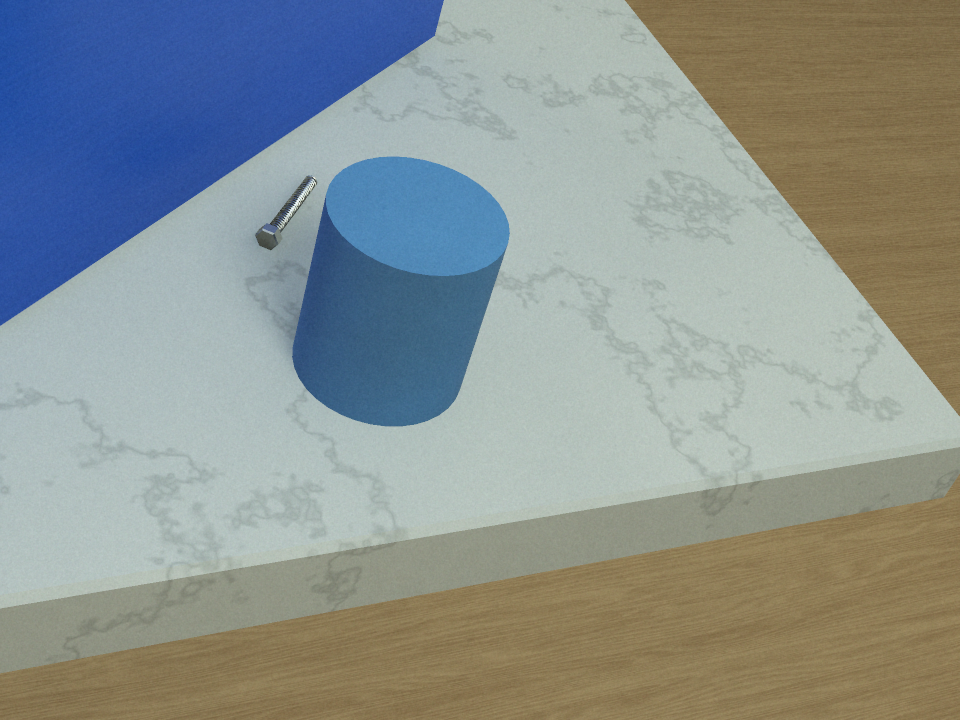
The distance between the lens and the cylinder seen at 397,289 is 13.7 inches.
Between the bolt seen at 274,229 and the cylinder seen at 397,289, the distance is 3.1 inches.
Between the bolt seen at 274,229 and the surface at 408,263, the object deeper in the scene is the bolt seen at 274,229.
The surface at 184,446 lies at roughly 14.1 inches from the camera.
Looking through the camera, the surface at 677,536 is about 16.0 inches away.
The distance between the lens and the surface at 624,709 is 45.4 inches.
The distance from the camera to the surface at 338,95 is 18.7 inches.
Measured from the camera, the surface at 172,153 is 15.8 inches away.
